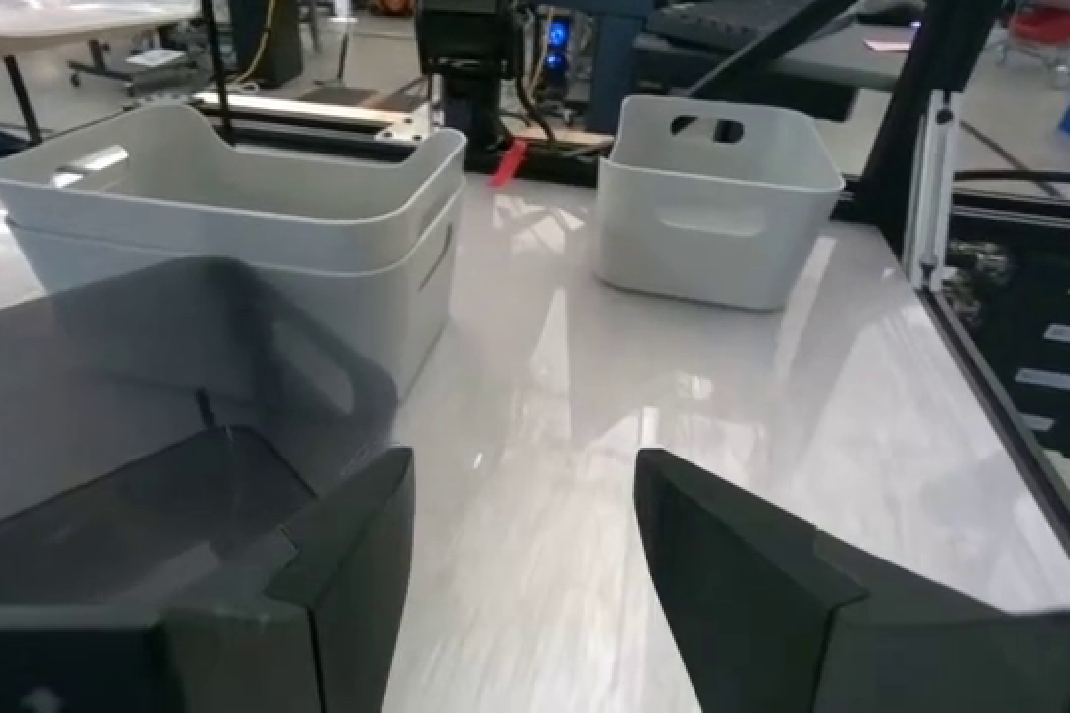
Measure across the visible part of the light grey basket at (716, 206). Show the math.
Real size ≈ 12.7 cm
Edge pixels: (600, 181), (827, 219)
Size in pixels = √((827 - 600)² + (219 - 181)²) = 230 px
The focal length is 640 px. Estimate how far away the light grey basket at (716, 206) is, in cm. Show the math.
Depth = focal length × real size / size in pixels = 640 × 12.7 / 230 = 35.3 cm
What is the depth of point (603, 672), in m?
0.210
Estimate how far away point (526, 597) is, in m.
0.233
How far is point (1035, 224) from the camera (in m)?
0.472
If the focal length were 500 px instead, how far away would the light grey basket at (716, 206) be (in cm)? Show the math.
Depth = focal length × real size / size in pixels = 500 × 12.7 / 230 = 27.6 cm
